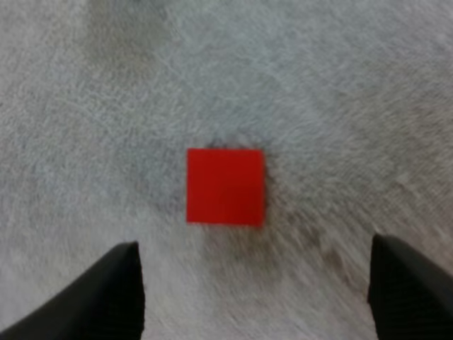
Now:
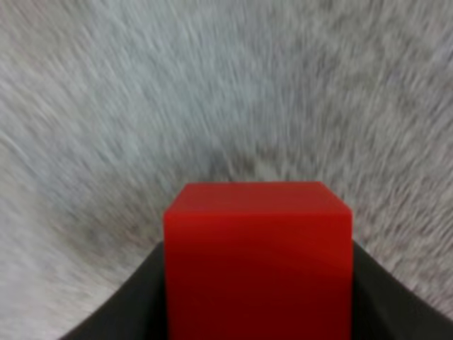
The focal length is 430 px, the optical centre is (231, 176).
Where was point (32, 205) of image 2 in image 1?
[112, 164]
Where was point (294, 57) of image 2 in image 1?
[258, 84]
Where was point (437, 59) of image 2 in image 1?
[330, 86]
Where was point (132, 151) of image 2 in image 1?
[171, 134]
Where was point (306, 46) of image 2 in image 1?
[264, 79]
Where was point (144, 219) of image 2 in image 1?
[174, 173]
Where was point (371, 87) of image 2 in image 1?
[298, 100]
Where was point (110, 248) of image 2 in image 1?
[154, 190]
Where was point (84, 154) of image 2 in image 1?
[144, 135]
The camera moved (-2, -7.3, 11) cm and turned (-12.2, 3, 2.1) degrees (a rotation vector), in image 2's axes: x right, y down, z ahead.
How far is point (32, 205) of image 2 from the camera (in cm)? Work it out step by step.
In image 1: (112, 164)
Lens distortion: small
Corrected for the turn = (112, 164) rotated by (12.2, -3, -2.1) degrees = (81, 74)
Disparity in y = 74 - 205 = -131 px
Pixels from centre = 74 - 176 = -102 px
Depth = (focal length · move down - pixels from centre · move ahead) / disparity = (430 · (-7.3) - (-102) · 11) / (-131) = (-3139 - (-1122)) / (-131) = -2017 / (-131) = 15.4 cm
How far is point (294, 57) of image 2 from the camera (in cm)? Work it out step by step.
In image 1: (258, 84)
Lens distortion: small
Corrected for the turn = (258, 84) rotated by (12.2, -3, -2.1) degrees = (231, -18)
Disparity in y = -18 - 57 = -75 px
Pixels from centre = -18 - 176 = -194 px
Depth = (focal length · move down - pixels from centre · move ahead) / disparity = (430 · (-7.3) - (-194) · 11) / (-75) = (-3139 - (-2134)) / (-75) = -1005 / (-75) = 13.4 cm
